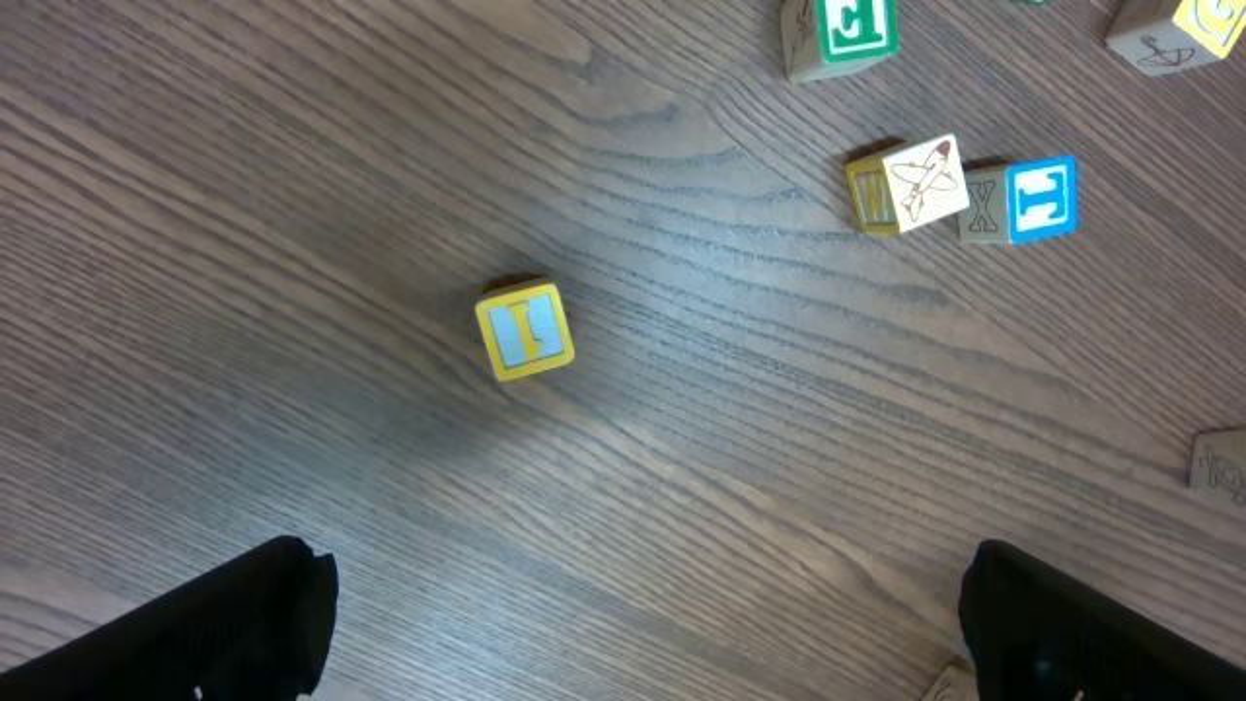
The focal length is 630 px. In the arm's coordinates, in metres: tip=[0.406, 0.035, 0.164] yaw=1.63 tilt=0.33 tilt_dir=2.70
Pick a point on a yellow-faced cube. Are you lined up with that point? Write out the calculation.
Yellow-faced cube: at (520, 318)
Going straight down, the gripper lands at: (557, 366)
Gap right in the picture ≈ -0.015 m
Gap up in the picture ≈ 0.023 m
Picture right, in the arm's axes = (cos(yaw), sin(yaw)) = (cos(1.63), sin(1.63)) = (-0.059, 0.998)
Picture up, in the arm's axes = (-sin(yaw), cos(yaw)) = (-0.998, -0.059)
Move = gap right · picture right + gap up · picture up = -0.015 · (-0.059, 0.998) + 0.023 · (-0.998, -0.059) = (-0.022, -0.016) m
Target = tip + move = (0.406, 0.035) + (-0.022, -0.016) = (0.384, 0.019) m
Length of the move = √((-0.022)² + (-0.016)²) = 0.027 m
Lined up (within 0.02 m)? 0.027 ≥ 0.02, so no
